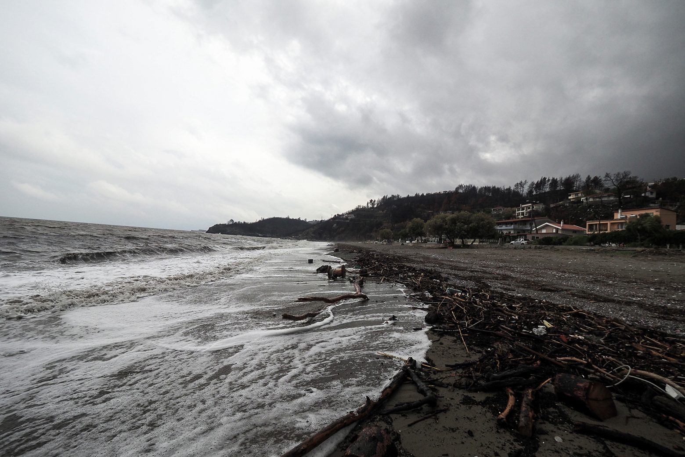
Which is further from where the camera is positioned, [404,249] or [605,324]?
[404,249]

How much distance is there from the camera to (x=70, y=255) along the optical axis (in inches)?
579

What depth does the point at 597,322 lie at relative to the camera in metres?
5.20

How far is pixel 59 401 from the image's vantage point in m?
2.85

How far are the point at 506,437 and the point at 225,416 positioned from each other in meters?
2.78

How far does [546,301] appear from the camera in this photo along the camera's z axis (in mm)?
7086

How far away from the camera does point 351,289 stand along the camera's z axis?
9289 millimetres

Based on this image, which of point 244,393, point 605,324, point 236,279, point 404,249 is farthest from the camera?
point 404,249

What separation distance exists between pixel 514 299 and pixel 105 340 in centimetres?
987

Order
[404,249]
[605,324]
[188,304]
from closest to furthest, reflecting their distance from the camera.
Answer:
[605,324]
[188,304]
[404,249]

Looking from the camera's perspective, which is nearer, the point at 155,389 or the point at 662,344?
the point at 155,389

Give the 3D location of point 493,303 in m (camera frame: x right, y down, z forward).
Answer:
(4.04, 2.01, 6.53)

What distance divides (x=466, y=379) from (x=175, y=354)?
4.44 metres

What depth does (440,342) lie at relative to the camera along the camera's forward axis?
14.7 feet

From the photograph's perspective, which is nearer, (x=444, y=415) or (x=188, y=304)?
(x=444, y=415)

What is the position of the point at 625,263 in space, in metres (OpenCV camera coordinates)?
(21.95, 2.74, 18.86)

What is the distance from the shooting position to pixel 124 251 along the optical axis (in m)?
18.4

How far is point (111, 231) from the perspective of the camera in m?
39.7

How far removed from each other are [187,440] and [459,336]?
4402 mm

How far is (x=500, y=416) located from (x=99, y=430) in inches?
156

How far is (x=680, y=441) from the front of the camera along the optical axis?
214 centimetres

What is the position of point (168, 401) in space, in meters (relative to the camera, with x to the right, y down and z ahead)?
(-2.03, 2.01, 2.84)

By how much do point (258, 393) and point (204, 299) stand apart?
5772 mm
